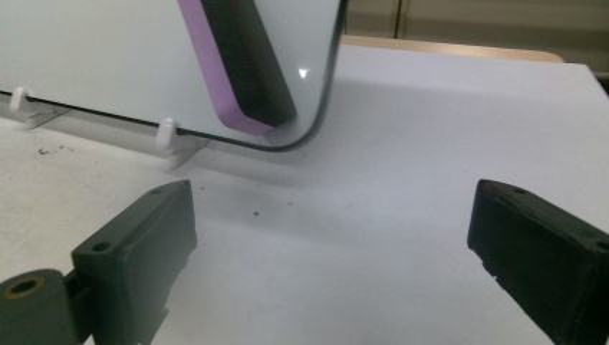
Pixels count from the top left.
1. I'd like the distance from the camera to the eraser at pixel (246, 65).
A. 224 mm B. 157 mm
B. 157 mm
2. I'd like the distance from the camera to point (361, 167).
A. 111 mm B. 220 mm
B. 220 mm
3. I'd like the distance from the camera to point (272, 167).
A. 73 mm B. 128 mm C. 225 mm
C. 225 mm
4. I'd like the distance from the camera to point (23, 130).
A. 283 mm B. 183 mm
A. 283 mm
